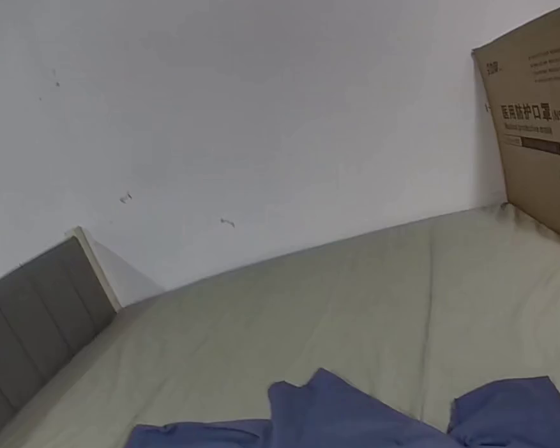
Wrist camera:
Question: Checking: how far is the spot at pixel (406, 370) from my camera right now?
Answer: Around 45.7 centimetres

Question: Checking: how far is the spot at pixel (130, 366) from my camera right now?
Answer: Around 77.5 centimetres

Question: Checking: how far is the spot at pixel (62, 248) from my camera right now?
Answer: Around 119.9 centimetres

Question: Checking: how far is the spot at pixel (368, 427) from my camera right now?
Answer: Around 36.1 centimetres

